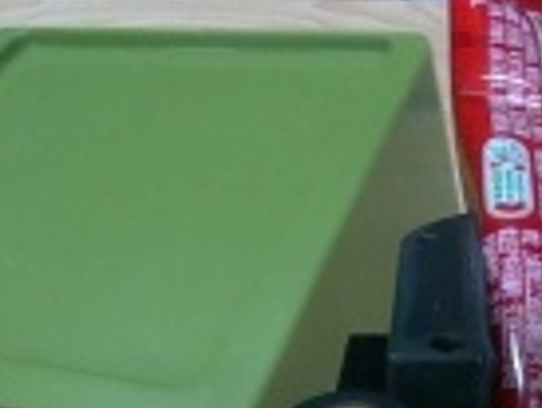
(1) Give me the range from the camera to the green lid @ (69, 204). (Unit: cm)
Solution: It's roughly 20.5 cm from the lens.
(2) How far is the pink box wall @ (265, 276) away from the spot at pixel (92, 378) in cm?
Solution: This photo doesn't show any pink box wall.
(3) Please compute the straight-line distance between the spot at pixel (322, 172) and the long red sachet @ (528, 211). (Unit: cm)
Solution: About 8.6 cm.
